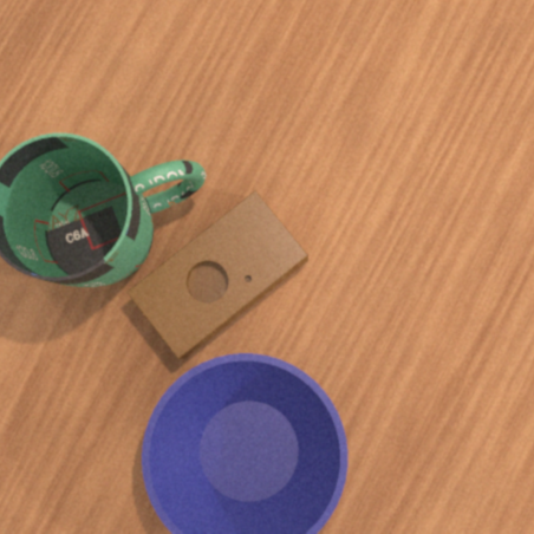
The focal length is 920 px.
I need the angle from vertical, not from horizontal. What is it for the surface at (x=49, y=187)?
5°
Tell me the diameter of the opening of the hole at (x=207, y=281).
2 cm
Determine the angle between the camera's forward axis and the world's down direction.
6°
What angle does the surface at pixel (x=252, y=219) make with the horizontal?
0°
